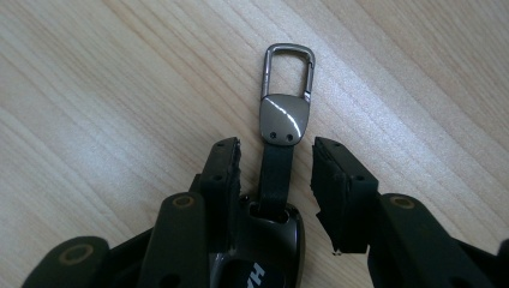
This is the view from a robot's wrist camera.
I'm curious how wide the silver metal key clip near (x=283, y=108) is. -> roughly 2.0 cm
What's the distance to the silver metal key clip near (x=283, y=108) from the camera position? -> 9.6 cm.
